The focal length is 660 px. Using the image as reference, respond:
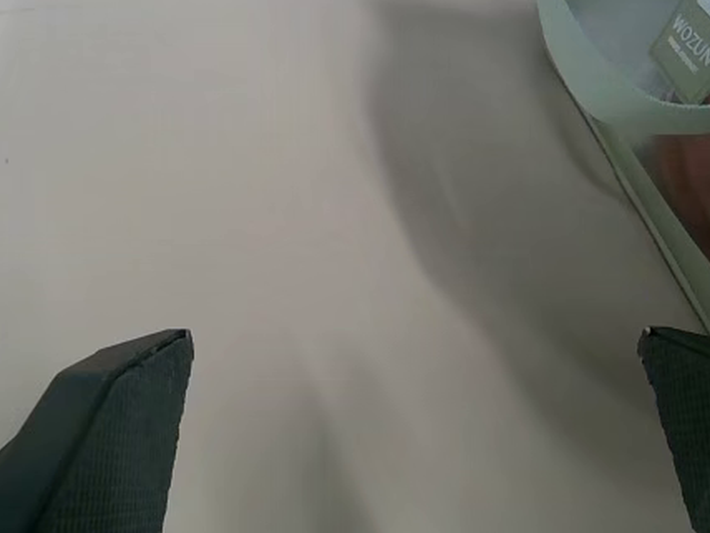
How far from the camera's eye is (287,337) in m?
0.179

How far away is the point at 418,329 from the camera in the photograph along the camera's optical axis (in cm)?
18.6

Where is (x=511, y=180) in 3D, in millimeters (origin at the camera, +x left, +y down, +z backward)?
(-56, -31, -239)

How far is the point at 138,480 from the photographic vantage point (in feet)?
0.251

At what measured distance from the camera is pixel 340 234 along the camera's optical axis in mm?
212

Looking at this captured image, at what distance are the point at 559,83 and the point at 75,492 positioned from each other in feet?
0.888

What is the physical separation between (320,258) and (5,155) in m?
0.119

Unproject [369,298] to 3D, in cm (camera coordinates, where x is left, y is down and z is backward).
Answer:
(-0.4, 0.9, -19.3)

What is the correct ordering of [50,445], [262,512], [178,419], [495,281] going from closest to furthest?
1. [50,445]
2. [178,419]
3. [262,512]
4. [495,281]

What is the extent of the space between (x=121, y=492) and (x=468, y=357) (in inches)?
4.82

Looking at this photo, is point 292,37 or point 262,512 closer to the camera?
point 262,512

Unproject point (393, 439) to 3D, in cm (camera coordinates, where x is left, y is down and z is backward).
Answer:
(-0.9, 4.2, -15.9)

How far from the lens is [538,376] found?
0.577 ft

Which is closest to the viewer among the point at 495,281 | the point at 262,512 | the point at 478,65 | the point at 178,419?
the point at 178,419

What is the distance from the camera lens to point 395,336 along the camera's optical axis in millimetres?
183

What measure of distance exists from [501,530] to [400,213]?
112mm

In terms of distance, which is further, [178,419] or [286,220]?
[286,220]

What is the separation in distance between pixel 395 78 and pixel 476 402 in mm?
160

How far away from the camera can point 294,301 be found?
0.621 ft

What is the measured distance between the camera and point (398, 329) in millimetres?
185

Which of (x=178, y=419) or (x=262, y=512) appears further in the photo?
(x=262, y=512)

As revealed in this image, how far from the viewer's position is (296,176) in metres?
0.231

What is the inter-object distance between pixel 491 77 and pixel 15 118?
0.625ft
